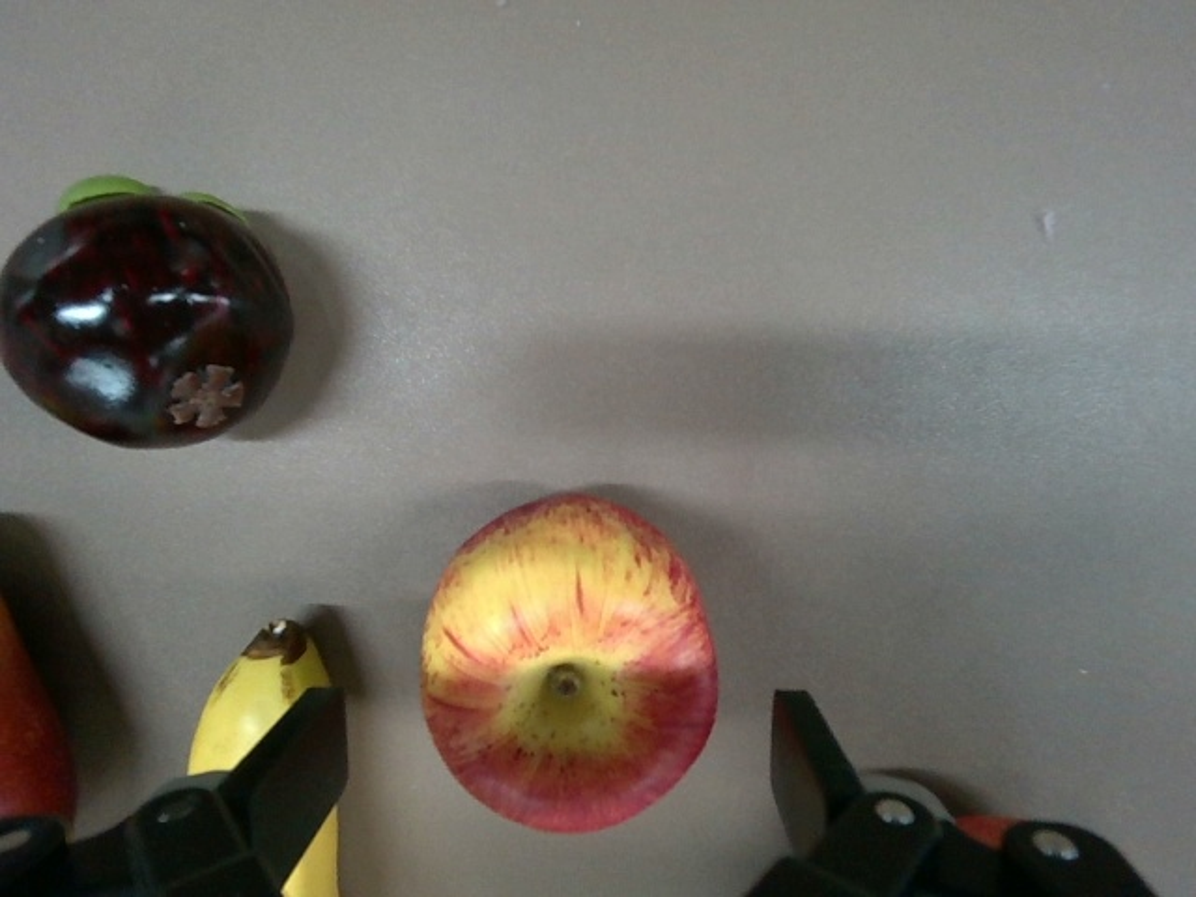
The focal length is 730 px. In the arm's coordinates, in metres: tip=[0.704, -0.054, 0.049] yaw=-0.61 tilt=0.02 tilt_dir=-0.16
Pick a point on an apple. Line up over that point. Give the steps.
Apple: at (567, 688)
Where the gripper would land: (558, 730)
Error right in the image ≈ 0.003 m
Error up in the image ≈ 0.013 m
Image right, in the arm's axes = (cos(yaw), sin(yaw)) = (cos(-0.61), sin(-0.61)) = (0.820, -0.573)
Image up, in the arm's axes = (-sin(yaw), cos(yaw)) = (0.573, 0.820)
Move = error right · image right + error up · image up = 0.003 · (0.820, -0.573) + 0.013 · (0.573, 0.820) = (0.010, 0.009) m
New position = tip + move = (0.704, -0.054) + (0.010, 0.009) = (0.714, -0.045) m
Length of the move = √(0.010² + 0.009²) = 0.013 m
Already lined up (within 0.02 m)? 0.013 < 0.02, so yes
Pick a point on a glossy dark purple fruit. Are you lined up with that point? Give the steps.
Glossy dark purple fruit: at (141, 318)
Where the gripper would land: (558, 730)
Error right in the image ≈ -0.086 m
Error up in the image ≈ 0.095 m
Image right, in the arm's axes = (cos(yaw), sin(yaw)) = (cos(-0.61), sin(-0.61)) = (0.820, -0.573)
Image up, in the arm's axes = (-sin(yaw), cos(yaw)) = (0.573, 0.820)
Move = error right · image right + error up · image up = -0.086 · (0.820, -0.573) + 0.095 · (0.573, 0.820) = (-0.016, 0.127) m
New position = tip + move = (0.704, -0.054) + (-0.016, 0.127) = (0.688, 0.073) m
Length of the move = √((-0.016)² + 0.127²) = 0.128 m
Lined up (within 0.02 m)? 0.128 ≥ 0.02, so no
